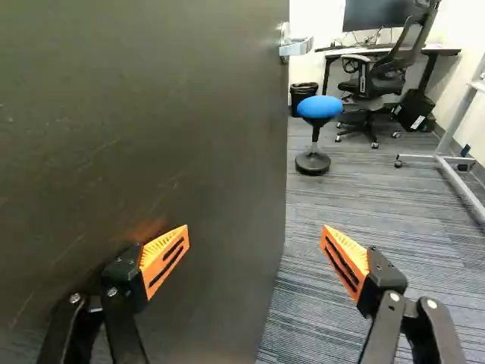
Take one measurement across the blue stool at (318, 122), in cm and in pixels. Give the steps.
Actual size ≈ 60.2 cm
Endpoints: (317, 173), (320, 95)
Size in the image = sqrt((320 - 317)^2 + (173 - 95)^2) = 78 px
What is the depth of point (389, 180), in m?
1.454
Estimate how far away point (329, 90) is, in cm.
248.5
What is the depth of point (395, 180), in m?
1.444
